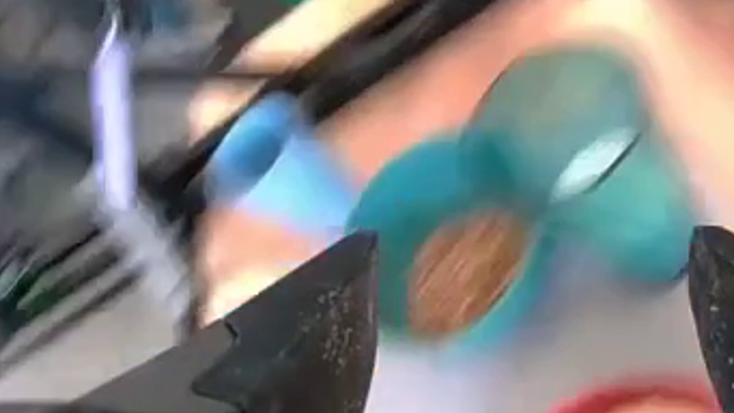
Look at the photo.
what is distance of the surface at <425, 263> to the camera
19.7 in

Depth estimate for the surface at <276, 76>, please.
27.2 in

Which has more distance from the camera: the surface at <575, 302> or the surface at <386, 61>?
the surface at <386, 61>

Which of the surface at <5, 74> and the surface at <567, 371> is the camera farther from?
the surface at <5, 74>

